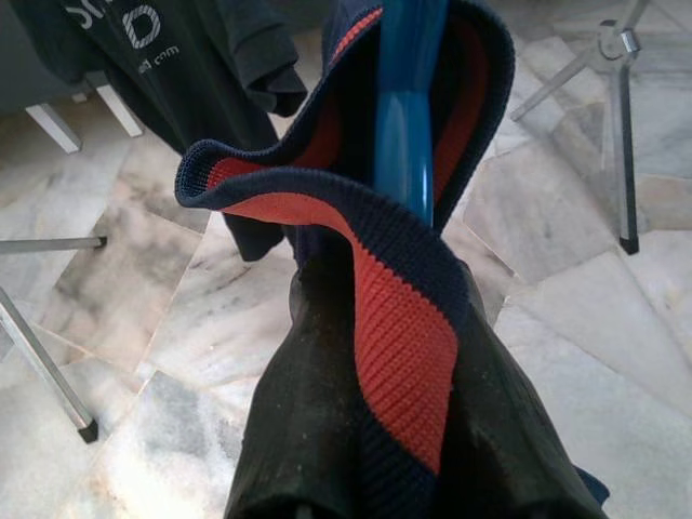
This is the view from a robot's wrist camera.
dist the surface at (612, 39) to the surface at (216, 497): 981 mm
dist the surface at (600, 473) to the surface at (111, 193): 1190 mm
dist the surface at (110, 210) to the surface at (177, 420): 583 mm
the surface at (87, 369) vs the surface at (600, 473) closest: the surface at (600, 473)
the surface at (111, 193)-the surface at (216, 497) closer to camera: the surface at (216, 497)
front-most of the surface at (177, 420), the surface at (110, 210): the surface at (177, 420)
